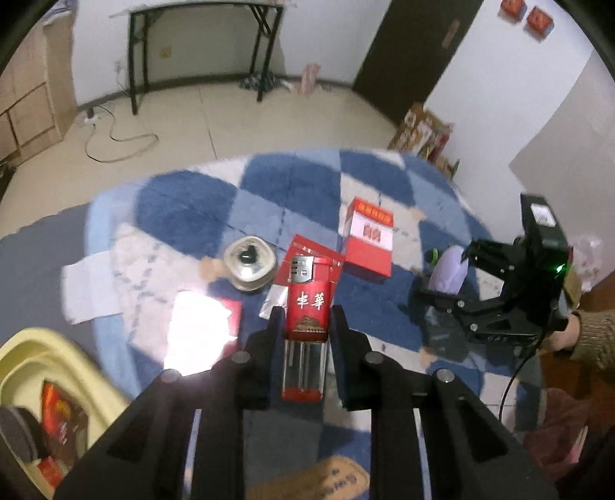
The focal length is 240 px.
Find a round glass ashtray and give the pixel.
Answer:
[251,265]

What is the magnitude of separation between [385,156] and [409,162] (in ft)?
0.190

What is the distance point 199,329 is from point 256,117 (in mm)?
1528

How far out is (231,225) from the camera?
0.241 metres

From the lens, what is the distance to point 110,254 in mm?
182

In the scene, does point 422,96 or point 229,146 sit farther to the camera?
point 422,96

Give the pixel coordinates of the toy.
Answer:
(450,269)

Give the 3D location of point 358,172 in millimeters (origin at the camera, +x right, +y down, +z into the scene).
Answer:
(80, -126, 338)

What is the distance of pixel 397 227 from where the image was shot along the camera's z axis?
1.017ft

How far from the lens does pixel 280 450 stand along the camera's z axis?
160 mm

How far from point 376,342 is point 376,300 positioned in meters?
0.048

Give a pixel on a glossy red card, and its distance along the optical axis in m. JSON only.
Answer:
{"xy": [200, 331], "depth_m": 0.165}

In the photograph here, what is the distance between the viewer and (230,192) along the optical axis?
0.259 m

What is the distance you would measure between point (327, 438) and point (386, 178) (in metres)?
0.365

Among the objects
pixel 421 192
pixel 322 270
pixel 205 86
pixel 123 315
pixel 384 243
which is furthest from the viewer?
pixel 205 86

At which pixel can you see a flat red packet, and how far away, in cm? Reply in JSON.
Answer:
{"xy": [308, 246], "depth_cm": 22.8}

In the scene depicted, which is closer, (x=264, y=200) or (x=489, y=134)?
(x=264, y=200)

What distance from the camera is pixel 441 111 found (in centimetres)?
134.1

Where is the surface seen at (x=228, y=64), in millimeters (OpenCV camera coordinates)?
(-647, -1603, 1427)

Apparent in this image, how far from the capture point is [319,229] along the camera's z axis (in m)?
0.271

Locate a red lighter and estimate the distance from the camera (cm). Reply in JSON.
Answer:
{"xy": [309, 304], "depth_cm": 12.3}

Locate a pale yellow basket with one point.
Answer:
[46,358]

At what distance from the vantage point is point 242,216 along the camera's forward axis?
25.0 centimetres
